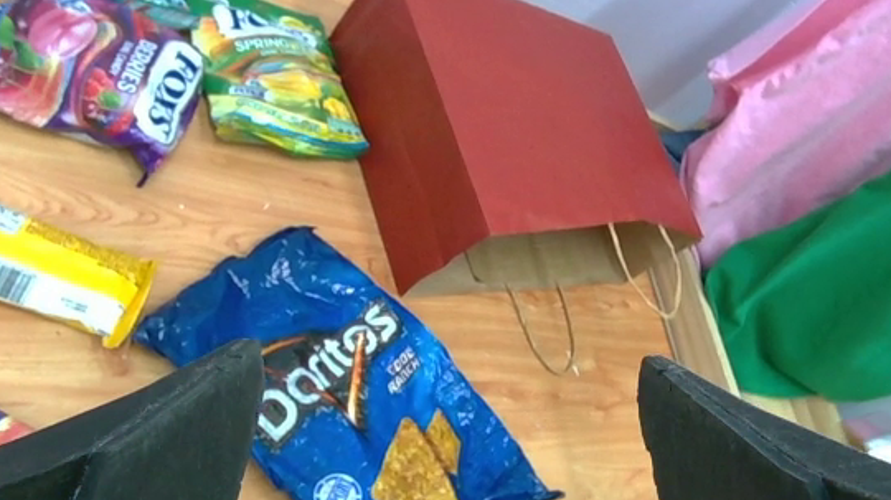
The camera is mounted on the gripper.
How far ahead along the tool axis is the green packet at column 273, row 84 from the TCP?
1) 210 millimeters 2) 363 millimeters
2
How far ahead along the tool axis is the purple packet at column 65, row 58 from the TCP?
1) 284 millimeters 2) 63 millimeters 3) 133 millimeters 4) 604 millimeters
1
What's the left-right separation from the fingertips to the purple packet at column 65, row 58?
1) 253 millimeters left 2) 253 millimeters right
1
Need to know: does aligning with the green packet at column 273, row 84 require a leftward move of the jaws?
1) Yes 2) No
1
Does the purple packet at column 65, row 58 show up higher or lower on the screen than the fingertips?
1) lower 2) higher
2
